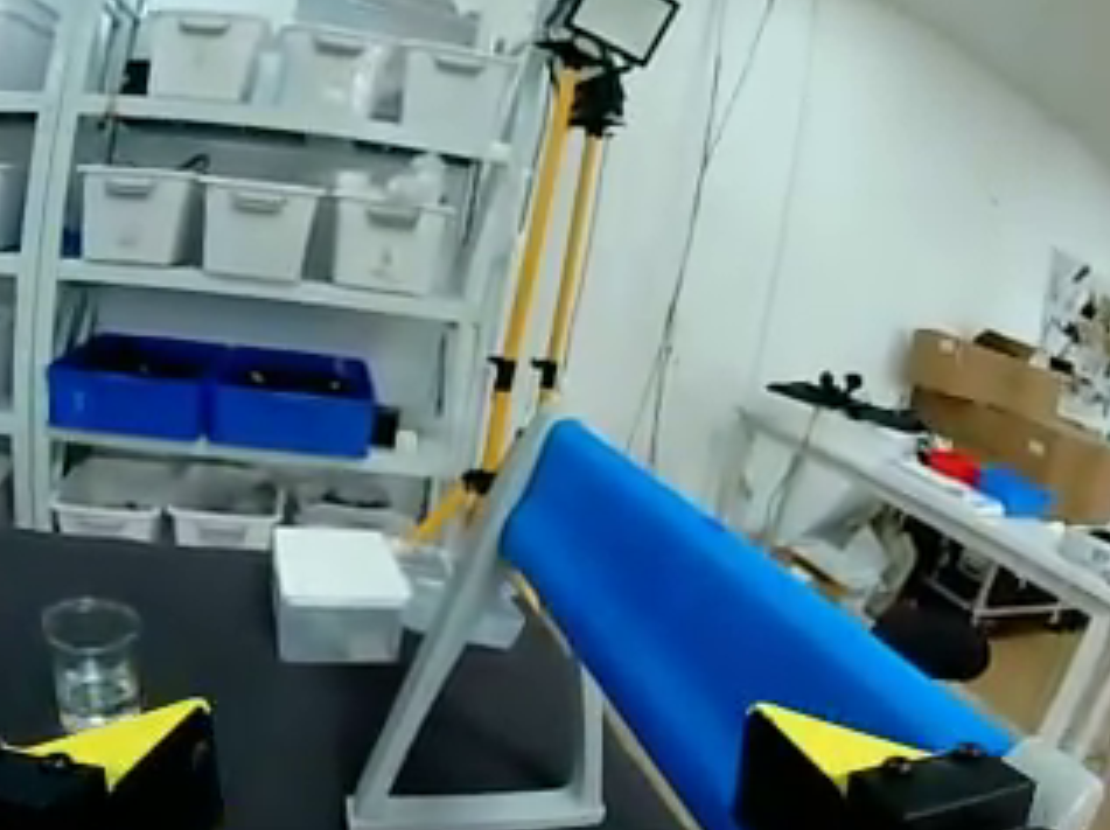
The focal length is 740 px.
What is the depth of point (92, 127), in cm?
164.9
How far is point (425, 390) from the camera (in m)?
2.432
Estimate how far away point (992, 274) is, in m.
2.981
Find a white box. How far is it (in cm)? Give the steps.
Pixel: (341, 583)
Edge pixels: (274, 597), (407, 597)
Apparent size = 407 − 274 = 133 px
Physical size ≈ 10.6 cm
Depth = focal length × physical size / apparent size = 740 × 10.6 / 133 = 59.0 cm
